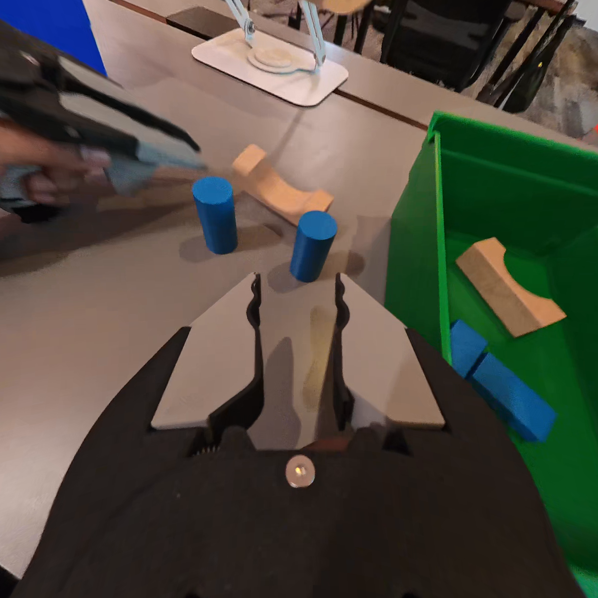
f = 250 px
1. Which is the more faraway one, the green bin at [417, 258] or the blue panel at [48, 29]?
The blue panel.
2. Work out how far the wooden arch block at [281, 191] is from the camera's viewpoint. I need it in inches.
10.5 in.
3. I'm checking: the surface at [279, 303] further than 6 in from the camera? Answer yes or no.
Yes.
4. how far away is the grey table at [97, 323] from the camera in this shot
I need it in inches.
7.5 in.
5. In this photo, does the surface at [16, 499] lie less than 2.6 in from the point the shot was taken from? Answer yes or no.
No.
